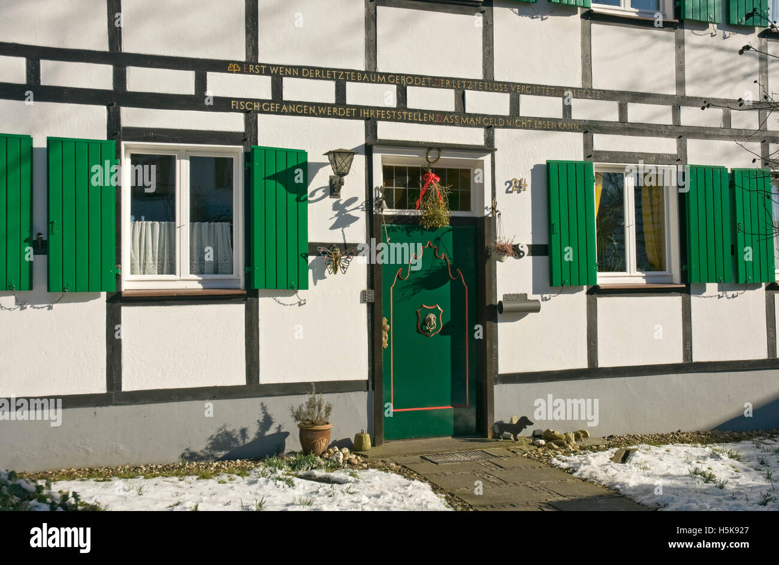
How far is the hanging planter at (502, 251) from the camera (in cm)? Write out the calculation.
Endpoints: (489, 249), (514, 249)
Real size ≈ 25.0 cm
Size in pixels = 514 - 489 = 25 px
Focal length ≈ 700 px
Distance from the camera = focal length · real size / size in pixels = 700 · 25.0 / 25 = 700.0 cm
